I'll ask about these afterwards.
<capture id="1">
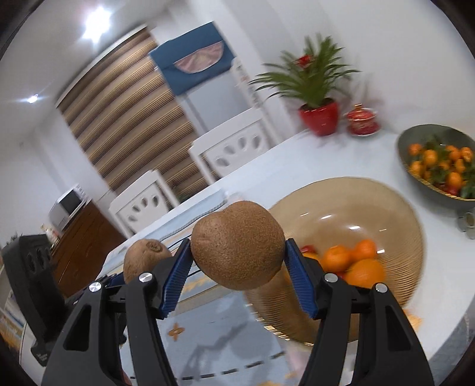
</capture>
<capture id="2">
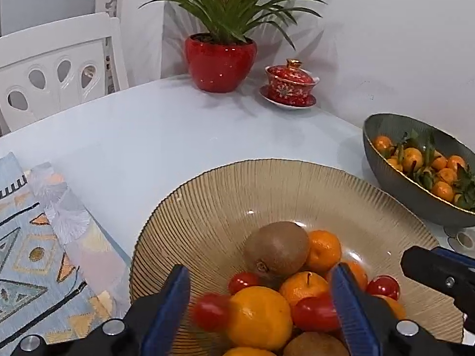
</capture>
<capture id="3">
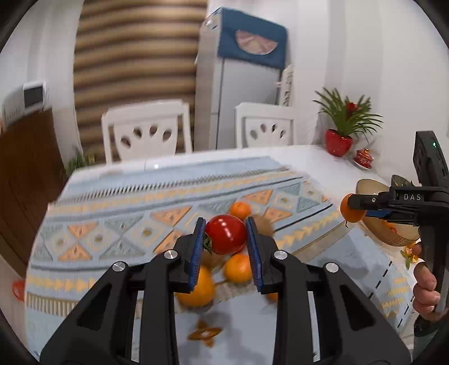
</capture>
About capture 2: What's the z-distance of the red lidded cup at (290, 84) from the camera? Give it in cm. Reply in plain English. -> The camera depth at the red lidded cup at (290, 84) is 53.8 cm.
